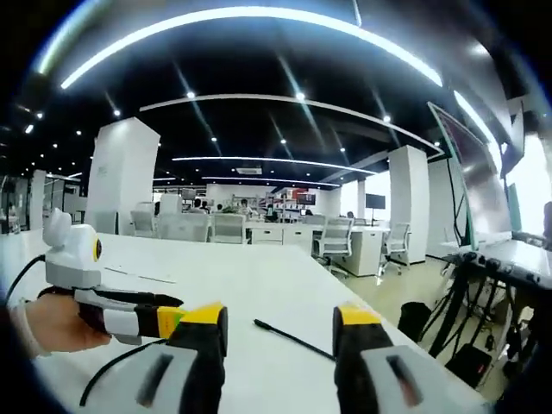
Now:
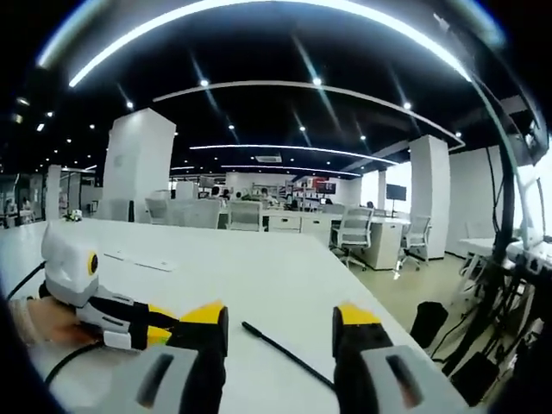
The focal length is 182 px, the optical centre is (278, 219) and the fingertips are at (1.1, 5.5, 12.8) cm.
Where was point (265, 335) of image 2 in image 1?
[275, 328]
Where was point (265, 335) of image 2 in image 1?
[275, 328]
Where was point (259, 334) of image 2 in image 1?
[269, 327]
